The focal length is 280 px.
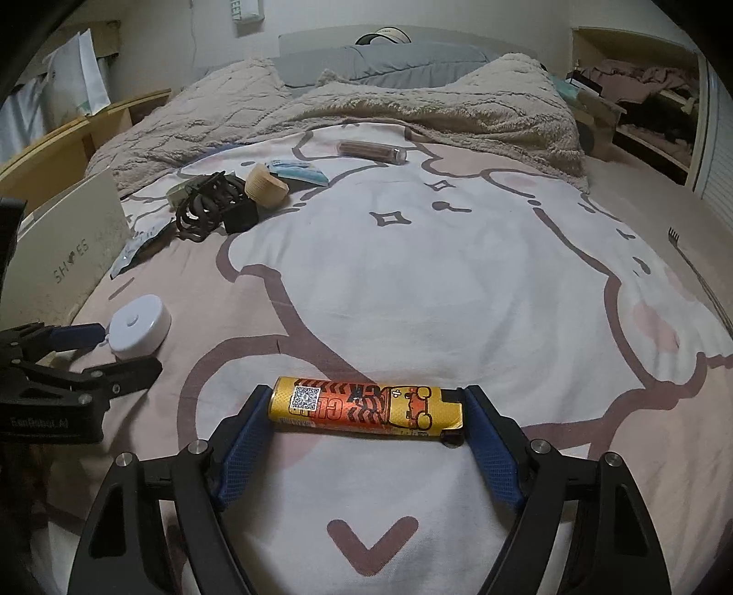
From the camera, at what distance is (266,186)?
228 millimetres

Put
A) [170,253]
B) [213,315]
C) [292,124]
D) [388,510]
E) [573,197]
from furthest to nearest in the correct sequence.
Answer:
[292,124] > [573,197] > [170,253] > [213,315] > [388,510]

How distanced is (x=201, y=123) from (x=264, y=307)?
67.7cm

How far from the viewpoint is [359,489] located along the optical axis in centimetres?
8.3

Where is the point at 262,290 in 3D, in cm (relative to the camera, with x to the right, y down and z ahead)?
(-6.5, -1.5, 16.3)

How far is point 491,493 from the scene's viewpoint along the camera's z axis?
7.6 centimetres

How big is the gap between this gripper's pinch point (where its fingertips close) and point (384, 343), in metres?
0.024

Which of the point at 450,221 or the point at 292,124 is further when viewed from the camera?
the point at 292,124

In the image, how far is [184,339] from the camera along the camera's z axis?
13.9 cm

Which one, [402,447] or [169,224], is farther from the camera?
[169,224]

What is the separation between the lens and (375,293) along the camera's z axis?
0.156m

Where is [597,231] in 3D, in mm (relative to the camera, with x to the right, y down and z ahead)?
(214, -79, 193)

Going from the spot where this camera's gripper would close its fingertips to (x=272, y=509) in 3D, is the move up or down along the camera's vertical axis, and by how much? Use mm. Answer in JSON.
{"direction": "down", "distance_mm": 31}

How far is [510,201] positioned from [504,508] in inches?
9.98

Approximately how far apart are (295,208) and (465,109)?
1.071ft

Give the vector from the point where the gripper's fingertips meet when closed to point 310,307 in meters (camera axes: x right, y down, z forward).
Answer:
(-0.033, -0.041, 0.022)

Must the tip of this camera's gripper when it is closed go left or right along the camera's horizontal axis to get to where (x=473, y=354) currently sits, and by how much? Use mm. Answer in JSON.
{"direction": "right", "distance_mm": 46}

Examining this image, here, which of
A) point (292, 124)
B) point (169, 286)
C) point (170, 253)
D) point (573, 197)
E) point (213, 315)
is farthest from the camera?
point (292, 124)

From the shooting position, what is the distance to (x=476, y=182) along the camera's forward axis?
0.267m

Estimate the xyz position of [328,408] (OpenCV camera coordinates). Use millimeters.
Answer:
(-15, 34, 101)

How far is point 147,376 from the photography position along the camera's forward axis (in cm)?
11.6

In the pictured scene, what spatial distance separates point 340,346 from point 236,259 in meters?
0.118

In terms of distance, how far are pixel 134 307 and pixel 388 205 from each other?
22.0 cm

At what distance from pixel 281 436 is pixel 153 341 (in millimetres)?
108

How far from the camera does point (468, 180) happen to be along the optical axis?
272 millimetres

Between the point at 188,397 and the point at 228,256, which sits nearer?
the point at 188,397

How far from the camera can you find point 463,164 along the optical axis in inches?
12.49
